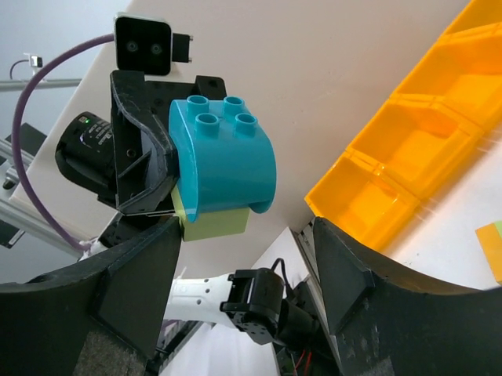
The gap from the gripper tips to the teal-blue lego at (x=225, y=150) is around 4.9 cm.
